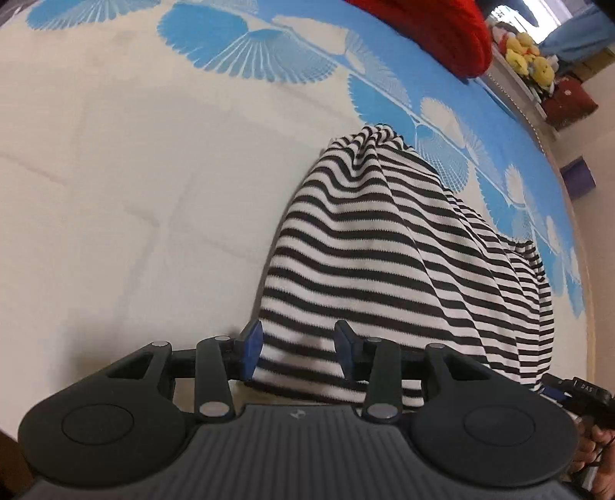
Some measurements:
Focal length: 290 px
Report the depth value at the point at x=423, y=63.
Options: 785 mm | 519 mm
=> 519 mm
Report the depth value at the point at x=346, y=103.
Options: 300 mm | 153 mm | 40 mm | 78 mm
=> 300 mm
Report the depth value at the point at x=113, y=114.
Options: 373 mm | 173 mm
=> 173 mm
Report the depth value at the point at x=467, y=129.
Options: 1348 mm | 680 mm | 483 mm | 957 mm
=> 483 mm
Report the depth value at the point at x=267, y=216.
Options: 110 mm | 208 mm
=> 208 mm
